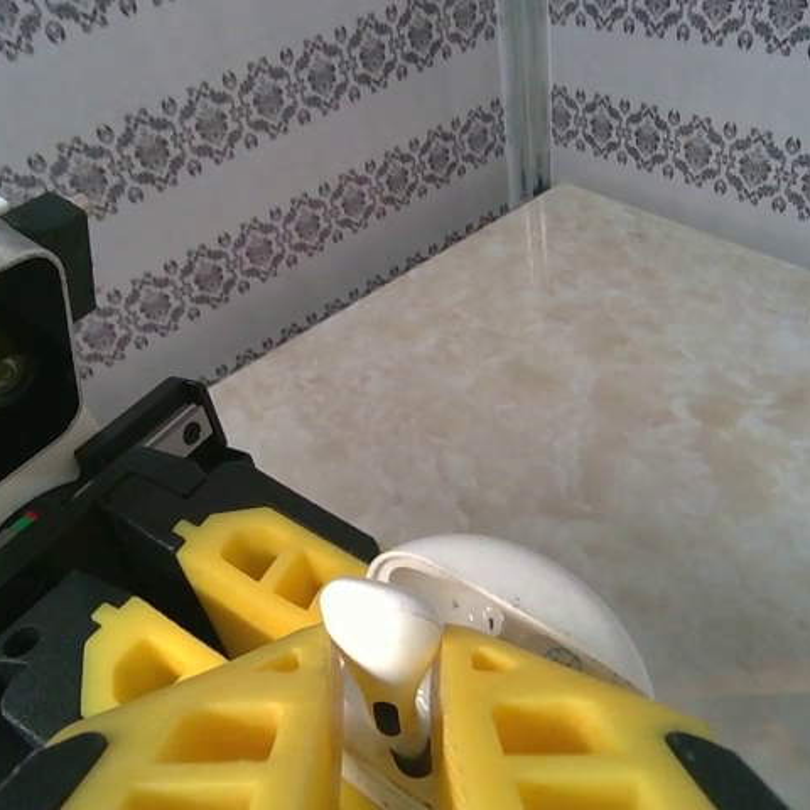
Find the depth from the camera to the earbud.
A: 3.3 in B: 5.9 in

A

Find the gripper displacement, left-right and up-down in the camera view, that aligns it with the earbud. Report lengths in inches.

left 0.0 in and up 0.4 in

